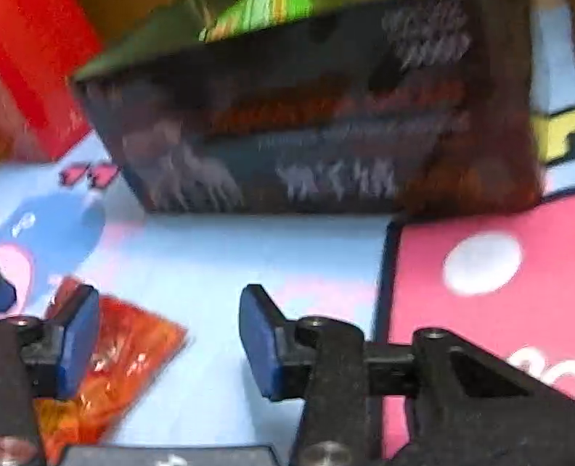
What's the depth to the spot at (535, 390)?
7.5 centimeters.

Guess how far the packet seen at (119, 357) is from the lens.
19.1 centimeters.

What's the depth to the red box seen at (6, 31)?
34.9 centimeters.

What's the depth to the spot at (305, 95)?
18.2 centimeters.

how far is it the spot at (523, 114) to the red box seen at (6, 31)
36.3 centimeters.

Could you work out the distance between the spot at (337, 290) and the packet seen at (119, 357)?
8.3 centimeters.

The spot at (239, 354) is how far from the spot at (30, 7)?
33.5 centimeters.

